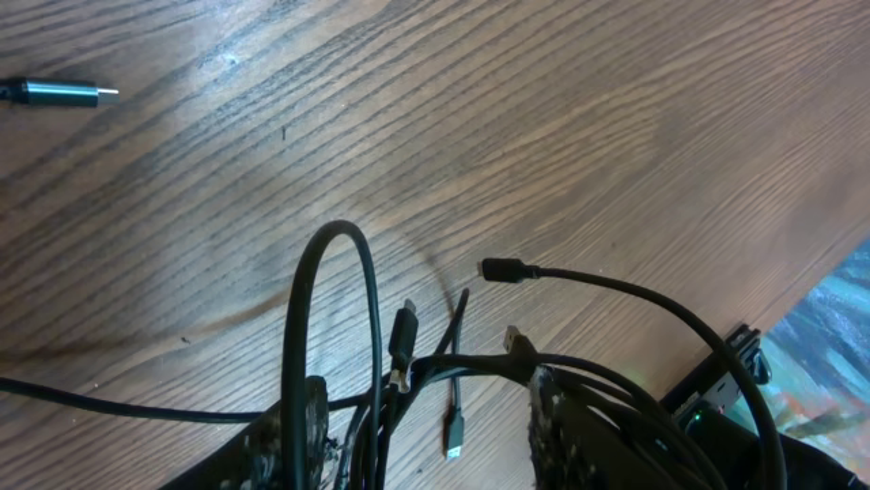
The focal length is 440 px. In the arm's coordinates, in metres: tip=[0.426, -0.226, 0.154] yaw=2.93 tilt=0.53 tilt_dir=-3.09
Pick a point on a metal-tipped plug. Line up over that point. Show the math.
Metal-tipped plug: pixel (60, 93)
Where the gripper would land: (280, 223)
Offset right in the image ≈ -0.076 m
Offset up in the image ≈ 0.063 m
Image right, in the arm's axes = (cos(yaw), sin(yaw)) = (cos(2.93), sin(2.93)) = (-0.978, 0.210)
Image up, in the arm's axes = (-sin(yaw), cos(yaw)) = (-0.210, -0.978)
Move = offset right * image right + offset up * image up = -0.076 * (-0.978, 0.210) + 0.063 * (-0.210, -0.978) = (0.061, -0.078) m
Goal = tip + move = (0.426, -0.226) + (0.061, -0.078) = (0.487, -0.304) m
Length of the move = sqrt(0.061^2 + (-0.078)^2) = 0.099 m
Lined up to begin with (within 0.02 m)? 0.099 >= 0.02, so no
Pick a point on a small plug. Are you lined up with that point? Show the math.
Small plug: pixel (456, 438)
Where the gripper would land: (280, 223)
Offset right in the image ≈ 0.113 m
Offset up in the image ≈ -0.185 m
Image right, in the arm's axes = (cos(yaw), sin(yaw)) = (cos(2.93), sin(2.93)) = (-0.978, 0.210)
Image up, in the arm's axes = (-sin(yaw), cos(yaw)) = (-0.210, -0.978)
Move = offset right * image right + offset up * image up = 0.113 * (-0.978, 0.210) + (-0.185) * (-0.210, -0.978) = (-0.072, 0.205) m
Goal = tip + move = (0.426, -0.226) + (-0.072, 0.205) = (0.354, -0.021) m
Length of the move = sqrt((-0.072)^2 + 0.205^2) = 0.217 m
Lined up (within 0.02 m)? 0.217 >= 0.02, so no
